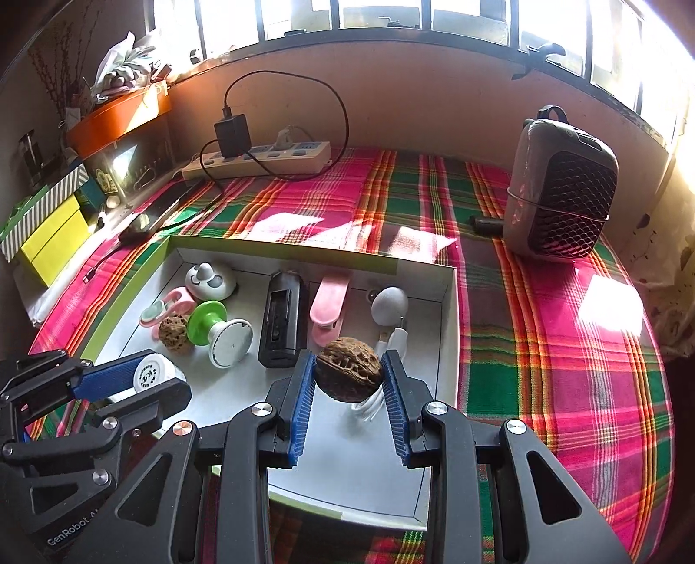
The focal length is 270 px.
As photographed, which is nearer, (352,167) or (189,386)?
(189,386)

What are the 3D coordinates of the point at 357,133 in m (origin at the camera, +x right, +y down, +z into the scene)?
(0.020, -0.264, 0.394)

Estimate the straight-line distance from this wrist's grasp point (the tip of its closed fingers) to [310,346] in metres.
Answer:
0.043

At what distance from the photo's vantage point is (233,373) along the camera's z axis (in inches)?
6.05

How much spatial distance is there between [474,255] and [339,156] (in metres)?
0.269

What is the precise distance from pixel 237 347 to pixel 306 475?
0.280ft

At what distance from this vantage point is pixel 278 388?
92mm

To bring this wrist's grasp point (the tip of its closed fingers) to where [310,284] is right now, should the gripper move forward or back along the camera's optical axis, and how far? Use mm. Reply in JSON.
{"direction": "forward", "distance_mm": 65}

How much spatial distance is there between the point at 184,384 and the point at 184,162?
0.590 meters

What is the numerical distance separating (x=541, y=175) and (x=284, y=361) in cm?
22.5

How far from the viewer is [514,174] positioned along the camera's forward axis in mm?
179

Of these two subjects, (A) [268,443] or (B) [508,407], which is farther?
(B) [508,407]

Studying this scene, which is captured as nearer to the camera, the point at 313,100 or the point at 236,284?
the point at 236,284

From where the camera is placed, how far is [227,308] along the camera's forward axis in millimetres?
188

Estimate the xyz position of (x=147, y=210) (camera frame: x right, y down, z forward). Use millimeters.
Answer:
(-295, -120, 305)

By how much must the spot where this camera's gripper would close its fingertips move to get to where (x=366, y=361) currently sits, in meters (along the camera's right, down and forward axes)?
(0.008, -0.007, -0.021)

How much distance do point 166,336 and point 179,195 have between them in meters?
0.275

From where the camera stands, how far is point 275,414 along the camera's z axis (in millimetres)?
76

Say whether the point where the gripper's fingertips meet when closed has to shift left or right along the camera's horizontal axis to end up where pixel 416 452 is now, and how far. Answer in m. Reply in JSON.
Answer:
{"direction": "right", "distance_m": 0.019}

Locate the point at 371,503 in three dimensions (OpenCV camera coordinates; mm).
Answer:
(13, 106, 102)

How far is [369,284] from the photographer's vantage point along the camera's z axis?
185 mm

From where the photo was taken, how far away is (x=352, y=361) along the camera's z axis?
10.7 centimetres

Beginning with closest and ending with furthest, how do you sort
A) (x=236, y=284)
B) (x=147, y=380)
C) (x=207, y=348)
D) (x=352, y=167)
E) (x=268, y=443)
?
(x=268, y=443)
(x=147, y=380)
(x=207, y=348)
(x=236, y=284)
(x=352, y=167)

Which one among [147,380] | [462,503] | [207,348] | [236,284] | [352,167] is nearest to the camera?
[462,503]

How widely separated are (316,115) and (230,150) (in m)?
0.156

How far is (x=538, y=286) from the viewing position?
0.190 meters

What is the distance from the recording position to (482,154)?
35.7 centimetres
